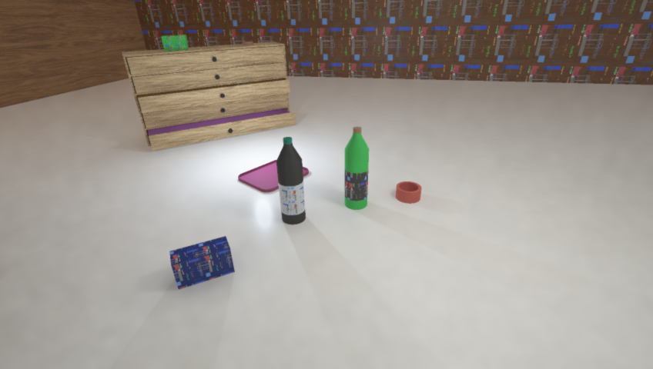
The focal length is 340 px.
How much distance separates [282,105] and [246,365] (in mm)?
1795

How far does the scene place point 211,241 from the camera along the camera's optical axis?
0.986m

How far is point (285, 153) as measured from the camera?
110.6 centimetres

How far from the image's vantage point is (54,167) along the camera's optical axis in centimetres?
172.3

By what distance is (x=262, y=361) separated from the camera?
2.426ft

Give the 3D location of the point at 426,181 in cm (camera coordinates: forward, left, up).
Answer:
(149.1, -44.0, 1.5)

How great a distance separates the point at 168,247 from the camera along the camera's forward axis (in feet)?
3.649

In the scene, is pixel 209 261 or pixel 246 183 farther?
pixel 246 183

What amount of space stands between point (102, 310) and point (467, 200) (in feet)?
4.114

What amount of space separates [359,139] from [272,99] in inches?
47.37

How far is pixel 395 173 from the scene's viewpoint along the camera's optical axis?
1.569 m

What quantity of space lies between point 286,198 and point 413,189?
21.30 inches

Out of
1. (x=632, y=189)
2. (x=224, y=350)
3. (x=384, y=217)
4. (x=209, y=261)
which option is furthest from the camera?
(x=632, y=189)

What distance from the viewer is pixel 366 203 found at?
1.301m

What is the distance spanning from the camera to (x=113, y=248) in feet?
3.649

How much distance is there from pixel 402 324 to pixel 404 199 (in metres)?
0.588

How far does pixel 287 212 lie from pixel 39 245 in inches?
32.97

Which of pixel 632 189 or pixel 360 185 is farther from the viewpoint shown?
pixel 632 189

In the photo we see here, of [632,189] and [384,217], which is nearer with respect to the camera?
[384,217]

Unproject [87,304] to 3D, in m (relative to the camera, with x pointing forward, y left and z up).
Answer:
(0.900, 0.638, -0.319)

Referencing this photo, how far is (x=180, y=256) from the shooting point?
0.926 m

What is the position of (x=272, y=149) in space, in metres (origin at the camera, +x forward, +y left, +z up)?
(1.879, 0.298, 0.195)

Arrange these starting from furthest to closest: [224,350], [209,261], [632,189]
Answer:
[632,189], [209,261], [224,350]
